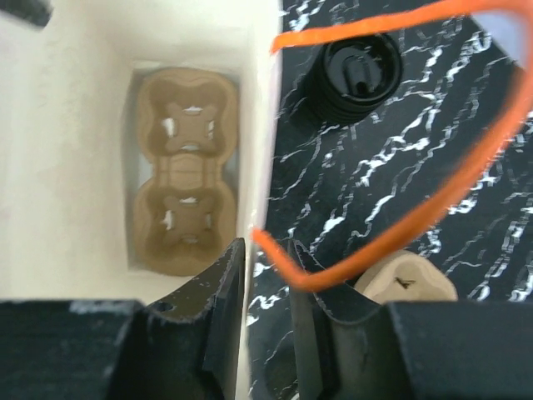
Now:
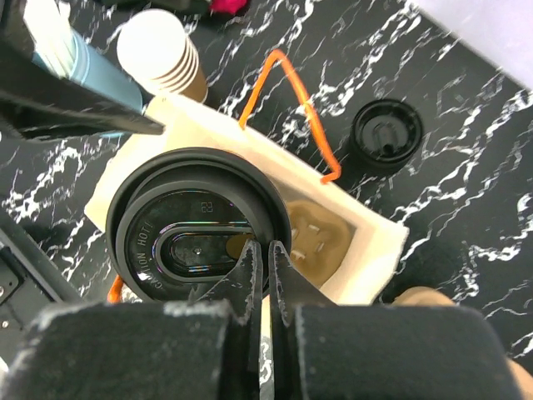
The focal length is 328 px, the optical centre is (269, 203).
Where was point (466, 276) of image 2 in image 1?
[429, 232]
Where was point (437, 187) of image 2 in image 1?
[401, 136]
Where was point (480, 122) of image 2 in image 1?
[442, 65]
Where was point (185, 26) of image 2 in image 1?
out of view
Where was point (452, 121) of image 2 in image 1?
[415, 61]
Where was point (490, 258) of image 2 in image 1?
[451, 212]
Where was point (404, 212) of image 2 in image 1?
[368, 167]
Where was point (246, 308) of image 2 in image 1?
on the gripper
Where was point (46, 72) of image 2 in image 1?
moved
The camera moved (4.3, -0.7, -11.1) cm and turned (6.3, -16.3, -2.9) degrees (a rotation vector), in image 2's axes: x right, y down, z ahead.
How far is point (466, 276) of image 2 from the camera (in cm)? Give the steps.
Same point in image 1: (429, 232)
Lens distortion: small
With the camera's turn undone = (429, 232) rotated by (-6.3, 16.3, 2.9) degrees = (569, 292)
Parallax in x = 569 − 466 = 103 px
Pixels from centre = 569 − 269 = 300 px
Depth = (focal length × move right − pixels from centre × move ahead) / parallax = (328 × 4.3 − 300 × (-11.1)) / 103 = (1410.4 − (-3330)) / 103 = 4740.4 / 103 = 46.0 cm
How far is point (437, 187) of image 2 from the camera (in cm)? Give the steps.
Same point in image 1: (401, 136)
Lens distortion: small
With the camera's turn undone = (401, 136) rotated by (-6.3, 16.3, 2.9) degrees = (527, 175)
Parallax in x = 527 − 437 = 90 px
Pixels from centre = 527 − 269 = 258 px
Depth = (focal length × move right − pixels from centre × move ahead) / parallax = (328 × 4.3 − 258 × (-11.1)) / 90 = (1410.4 − (-2863.8)) / 90 = 4274.2 / 90 = 47.5 cm
